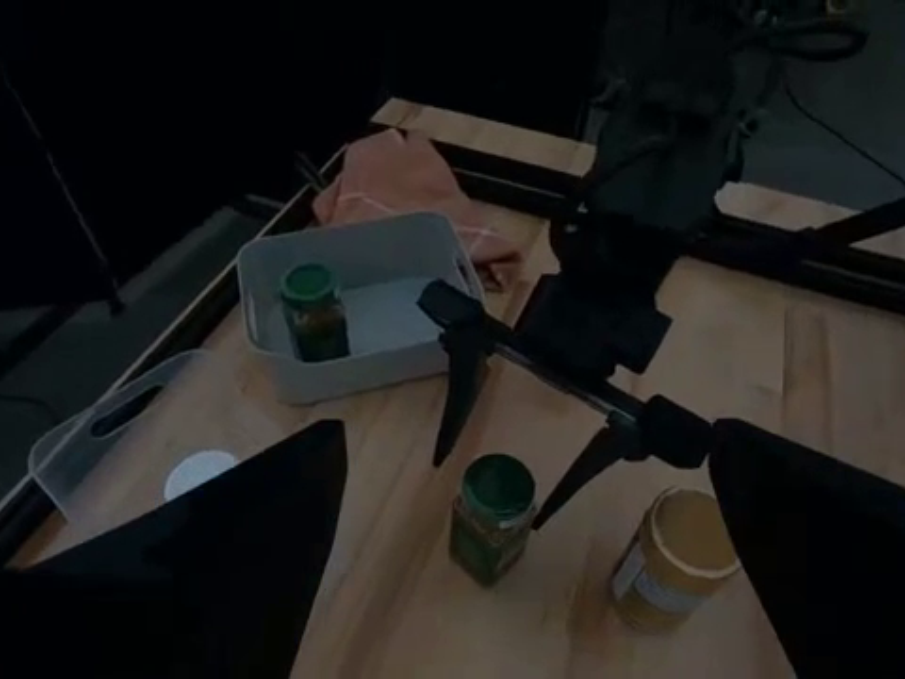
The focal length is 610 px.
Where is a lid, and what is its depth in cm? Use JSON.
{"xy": [310, 281], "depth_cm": 47.0}
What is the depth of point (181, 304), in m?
1.729
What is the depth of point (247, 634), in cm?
6.9
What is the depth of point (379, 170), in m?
0.705
